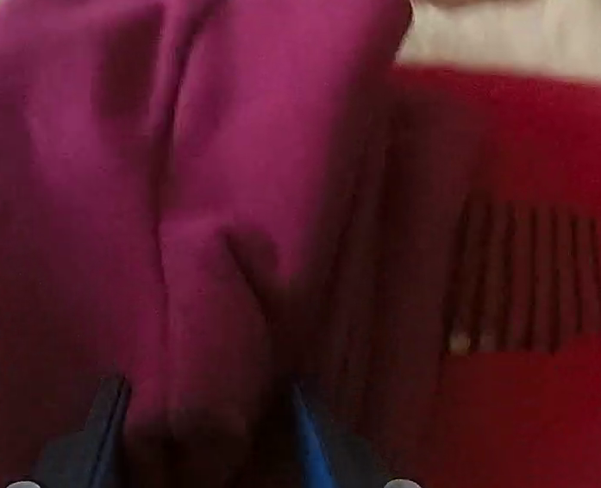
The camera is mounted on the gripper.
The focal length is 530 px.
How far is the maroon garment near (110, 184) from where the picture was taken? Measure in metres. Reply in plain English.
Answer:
From the viewpoint of this photo, the maroon garment near (110, 184) is 0.135 metres away.
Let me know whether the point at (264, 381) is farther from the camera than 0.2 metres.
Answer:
No.
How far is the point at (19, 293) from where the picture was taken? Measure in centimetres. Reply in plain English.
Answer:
Seen from the camera, the point at (19, 293) lies at a depth of 12.4 centimetres.
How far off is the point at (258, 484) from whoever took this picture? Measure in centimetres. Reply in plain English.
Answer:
The point at (258, 484) appears at a camera distance of 11.4 centimetres.
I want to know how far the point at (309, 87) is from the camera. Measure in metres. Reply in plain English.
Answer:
From the viewpoint of this photo, the point at (309, 87) is 0.136 metres away.
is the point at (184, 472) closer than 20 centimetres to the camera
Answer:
Yes.
